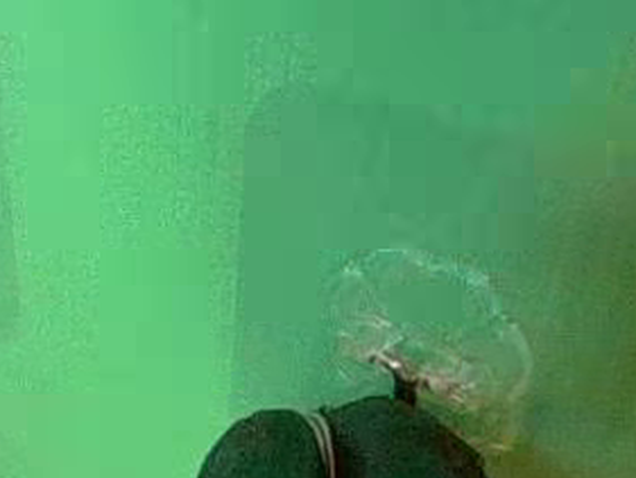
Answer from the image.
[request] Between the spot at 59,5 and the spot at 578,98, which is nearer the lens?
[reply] The spot at 578,98.
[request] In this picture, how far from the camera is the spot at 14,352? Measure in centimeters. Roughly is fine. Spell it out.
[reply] Fifteen centimetres.
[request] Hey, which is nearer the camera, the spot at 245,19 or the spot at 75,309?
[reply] The spot at 245,19.
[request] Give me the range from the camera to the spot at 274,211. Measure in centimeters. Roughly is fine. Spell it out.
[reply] Eleven centimetres.
